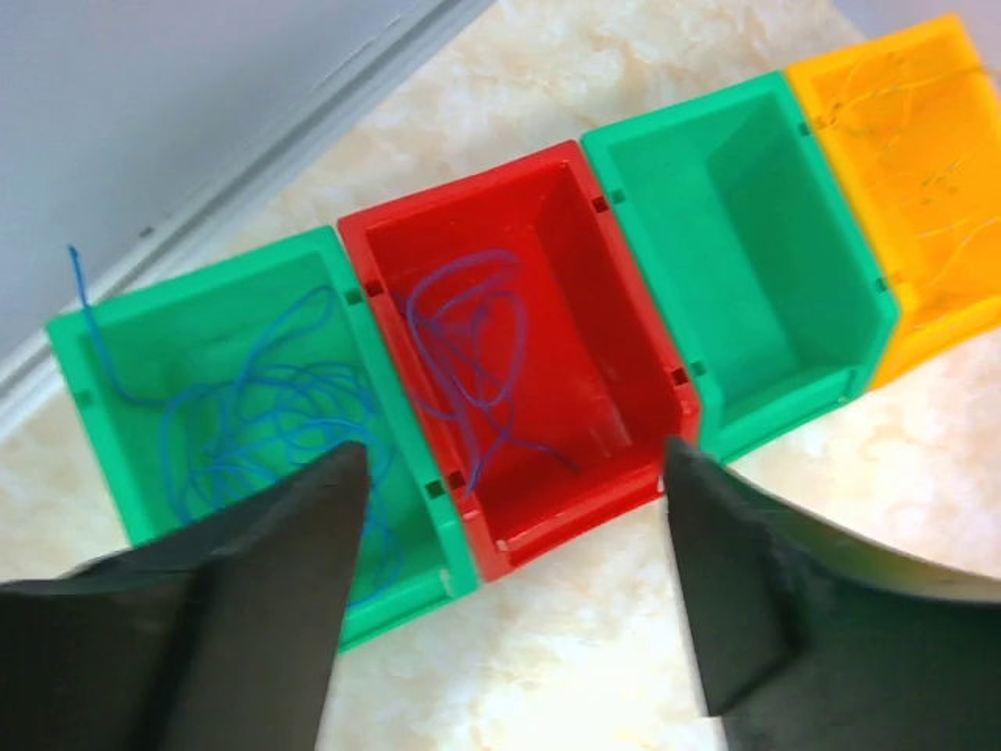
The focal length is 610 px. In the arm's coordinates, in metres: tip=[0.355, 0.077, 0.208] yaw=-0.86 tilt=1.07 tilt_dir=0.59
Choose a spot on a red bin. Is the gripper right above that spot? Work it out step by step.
Red bin: pixel (602, 344)
Spot straight below the gripper: (459, 470)
Error right in the image ≈ 0.082 m
Error up in the image ≈ 0.069 m
Image right, in the arm's axes = (cos(yaw), sin(yaw)) = (cos(-0.86), sin(-0.86)) = (0.652, -0.758)
Image up, in the arm's axes = (-sin(yaw), cos(yaw)) = (0.758, 0.652)
Move = error right * image right + error up * image up = 0.082 * (0.652, -0.758) + 0.069 * (0.758, 0.652) = (0.106, -0.017) m
Target = tip + move = (0.355, 0.077) + (0.106, -0.017) = (0.461, 0.060) m
Distance to move = sqrt(0.106^2 + (-0.017)^2) = 0.107 m
Lined up (within 0.02 m)? 0.107 >= 0.02, so no
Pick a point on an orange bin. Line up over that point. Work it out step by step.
Orange bin: pixel (923, 157)
Spot straight below the gripper: (459, 470)
Error right in the image ≈ 0.285 m
Error up in the image ≈ 0.193 m
Image right, in the arm's axes = (cos(yaw), sin(yaw)) = (cos(-0.86), sin(-0.86)) = (0.652, -0.758)
Image up, in the arm's axes = (-sin(yaw), cos(yaw)) = (0.758, 0.652)
Move = error right * image right + error up * image up = 0.285 * (0.652, -0.758) + 0.193 * (0.758, 0.652) = (0.332, -0.090) m
Target = tip + move = (0.355, 0.077) + (0.332, -0.090) = (0.687, -0.013) m
Distance to move = sqrt(0.332^2 + (-0.090)^2) = 0.344 m
Lined up before the move (within 0.02 m)? 0.344 >= 0.02, so no
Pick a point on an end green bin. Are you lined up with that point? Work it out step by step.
End green bin: pixel (94, 360)
Spot straight below the gripper: (459, 470)
Error right in the image ≈ -0.147 m
Error up in the image ≈ 0.042 m
Image right, in the arm's axes = (cos(yaw), sin(yaw)) = (cos(-0.86), sin(-0.86)) = (0.652, -0.758)
Image up, in the arm's axes = (-sin(yaw), cos(yaw)) = (0.758, 0.652)
Move = error right * image right + error up * image up = -0.147 * (0.652, -0.758) + 0.042 * (0.758, 0.652) = (-0.064, 0.139) m
Target = tip + move = (0.355, 0.077) + (-0.064, 0.139) = (0.291, 0.216) m
Distance to move = sqrt((-0.064)^2 + 0.139^2) = 0.153 m
Lined up (within 0.02 m)? 0.153 >= 0.02, so no
